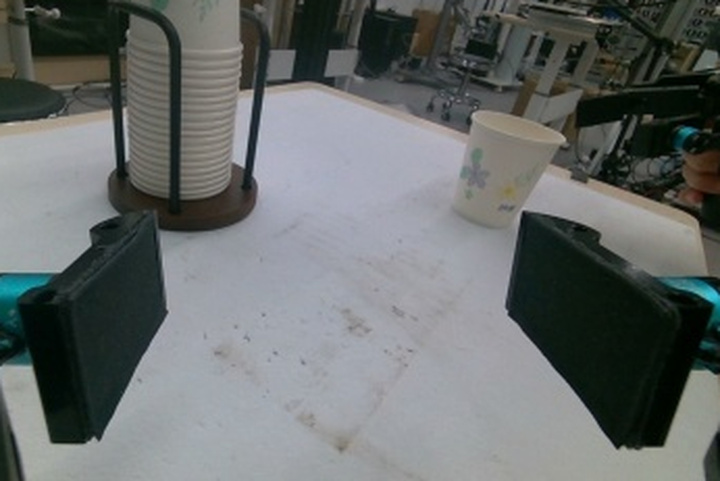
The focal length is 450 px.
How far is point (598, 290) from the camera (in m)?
0.08
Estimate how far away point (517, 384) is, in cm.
22.9
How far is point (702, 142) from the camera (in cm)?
29.0
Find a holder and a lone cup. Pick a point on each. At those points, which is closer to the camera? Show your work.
Holder: pixel (175, 119), depth ≈ 26.2 cm
Lone cup: pixel (508, 167), depth ≈ 34.7 cm
Comparison: 26.2 < 34.7
Closer to the camera: holder
